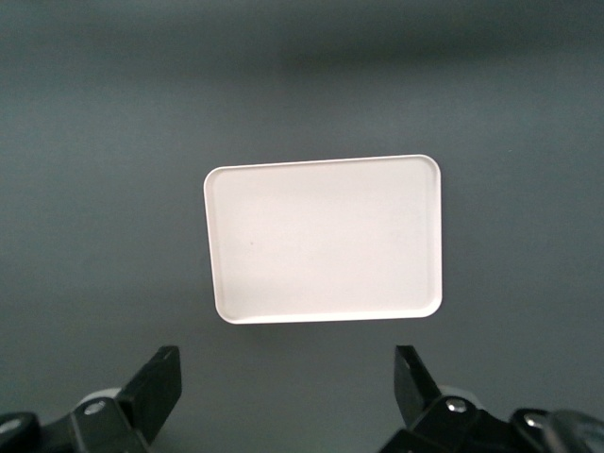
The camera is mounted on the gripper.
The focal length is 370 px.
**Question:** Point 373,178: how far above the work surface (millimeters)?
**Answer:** 0

